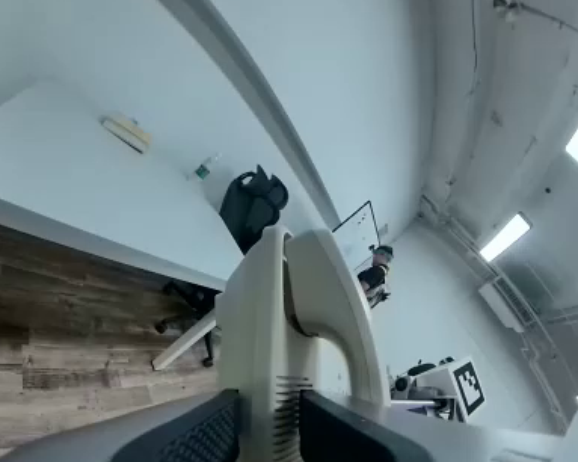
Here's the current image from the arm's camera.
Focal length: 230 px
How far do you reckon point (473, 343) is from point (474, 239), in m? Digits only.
1.78
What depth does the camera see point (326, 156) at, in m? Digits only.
2.11
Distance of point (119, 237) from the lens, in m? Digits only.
0.41
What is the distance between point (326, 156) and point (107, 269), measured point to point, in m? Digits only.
1.95
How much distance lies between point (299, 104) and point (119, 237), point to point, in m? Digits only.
1.59
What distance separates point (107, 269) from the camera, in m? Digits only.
1.14
